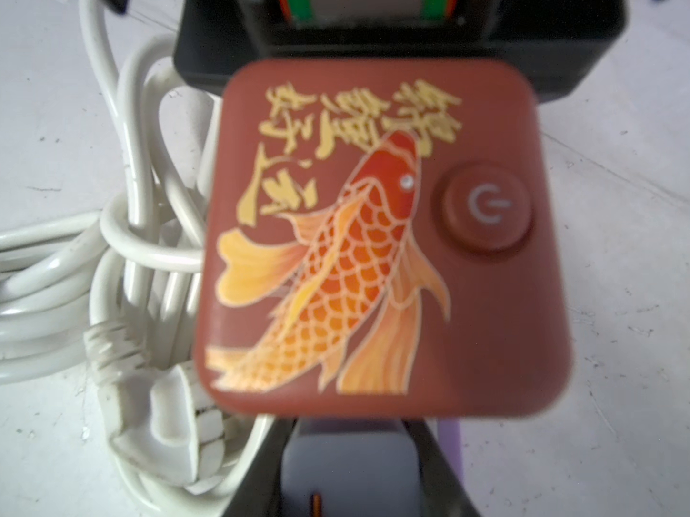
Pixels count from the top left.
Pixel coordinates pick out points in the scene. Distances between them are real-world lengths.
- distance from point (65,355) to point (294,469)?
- 11.0 centimetres
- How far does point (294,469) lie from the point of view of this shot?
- 7.1 centimetres
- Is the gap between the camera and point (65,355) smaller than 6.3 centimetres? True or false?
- False
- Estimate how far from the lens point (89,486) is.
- 12.3 centimetres
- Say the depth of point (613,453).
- 13.9 centimetres
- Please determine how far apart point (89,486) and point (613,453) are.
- 21.0 centimetres
